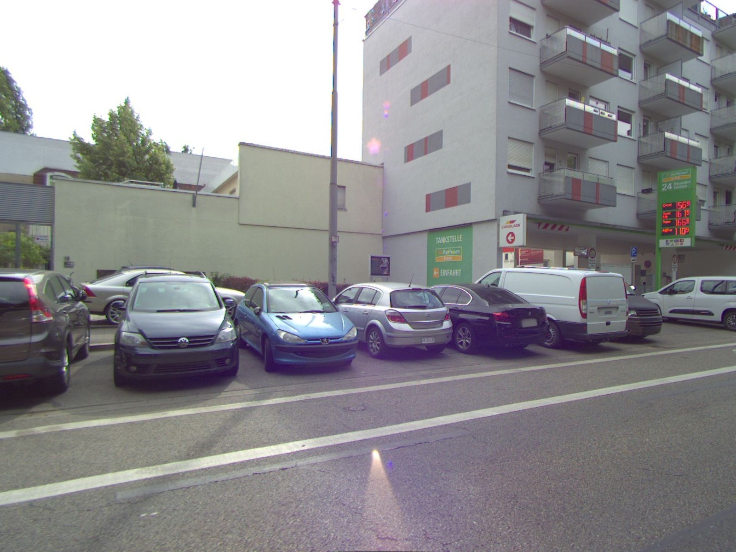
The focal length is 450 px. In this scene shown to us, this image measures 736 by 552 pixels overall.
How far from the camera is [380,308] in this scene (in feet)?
29.4

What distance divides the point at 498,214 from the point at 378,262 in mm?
5420

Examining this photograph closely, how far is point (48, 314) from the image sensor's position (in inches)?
237

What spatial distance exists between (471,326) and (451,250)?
11.6 m

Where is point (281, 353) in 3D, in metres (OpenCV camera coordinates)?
(-1.41, 1.21, 7.41)

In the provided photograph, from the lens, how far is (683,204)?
19232 millimetres

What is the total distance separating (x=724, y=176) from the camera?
26749 mm

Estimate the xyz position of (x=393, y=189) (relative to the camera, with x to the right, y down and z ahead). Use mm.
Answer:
(1409, -4633, 25288)

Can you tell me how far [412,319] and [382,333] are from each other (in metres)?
0.64

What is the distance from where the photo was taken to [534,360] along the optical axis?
8.75m

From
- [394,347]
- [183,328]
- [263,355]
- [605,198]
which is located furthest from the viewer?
[605,198]

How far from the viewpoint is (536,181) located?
19755mm

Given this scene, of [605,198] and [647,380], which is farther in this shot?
[605,198]

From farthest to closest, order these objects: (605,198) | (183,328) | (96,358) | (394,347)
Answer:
(605,198)
(394,347)
(96,358)
(183,328)

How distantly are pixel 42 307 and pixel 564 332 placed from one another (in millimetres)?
9840

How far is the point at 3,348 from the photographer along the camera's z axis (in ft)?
17.9

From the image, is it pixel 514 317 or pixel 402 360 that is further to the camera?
pixel 514 317

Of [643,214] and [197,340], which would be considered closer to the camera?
[197,340]

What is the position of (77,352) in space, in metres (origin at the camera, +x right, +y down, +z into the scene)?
(-5.47, 1.39, 8.71)

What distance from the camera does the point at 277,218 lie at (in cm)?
2364

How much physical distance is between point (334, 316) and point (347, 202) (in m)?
18.2

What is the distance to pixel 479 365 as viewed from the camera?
27.5 feet

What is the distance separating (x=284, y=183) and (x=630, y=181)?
18076 mm
